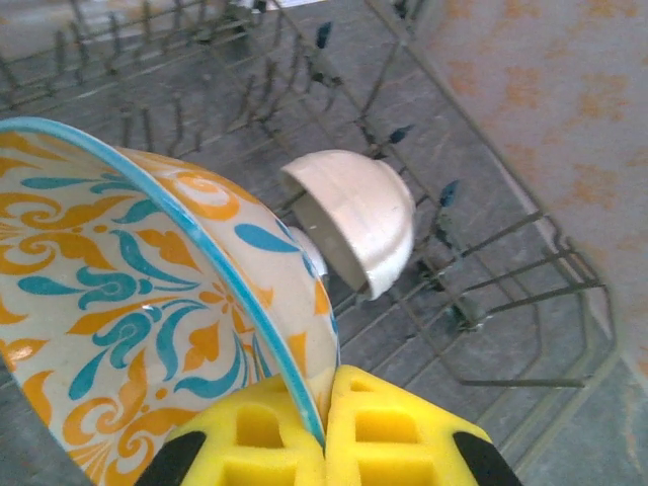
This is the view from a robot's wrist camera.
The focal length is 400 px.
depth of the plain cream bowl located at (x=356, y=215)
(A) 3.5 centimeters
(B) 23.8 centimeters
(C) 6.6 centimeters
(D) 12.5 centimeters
(B)
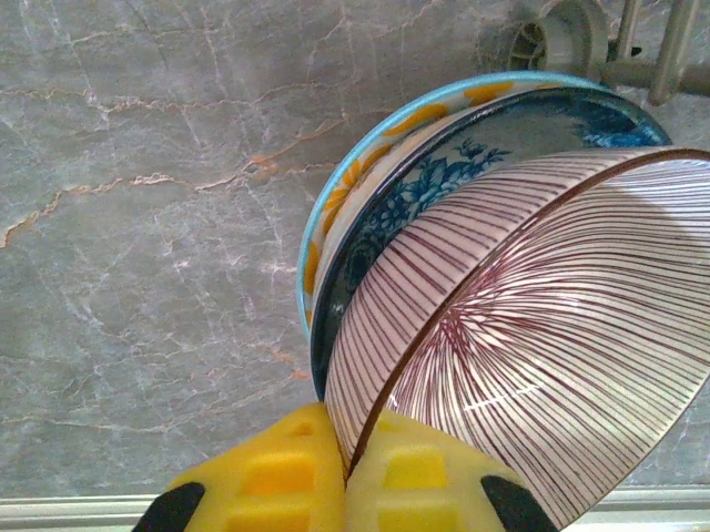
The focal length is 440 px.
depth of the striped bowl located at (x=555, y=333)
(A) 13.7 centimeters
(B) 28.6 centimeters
(A)
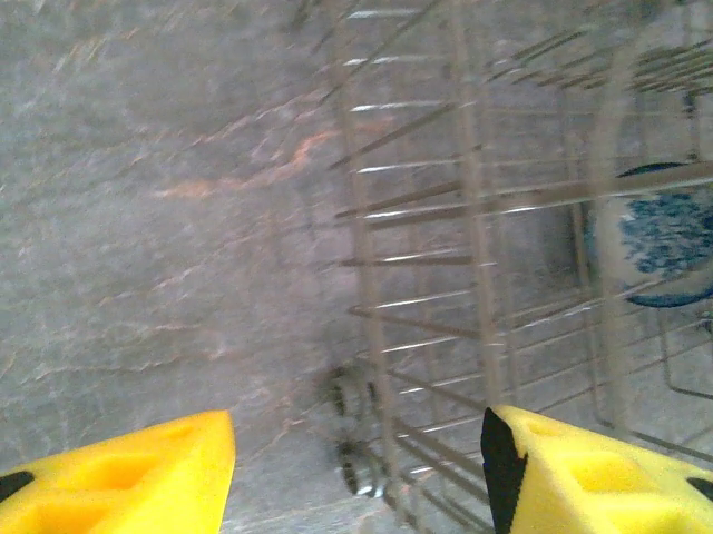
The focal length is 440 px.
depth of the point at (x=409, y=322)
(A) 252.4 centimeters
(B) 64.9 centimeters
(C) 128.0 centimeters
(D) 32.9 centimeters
(D)
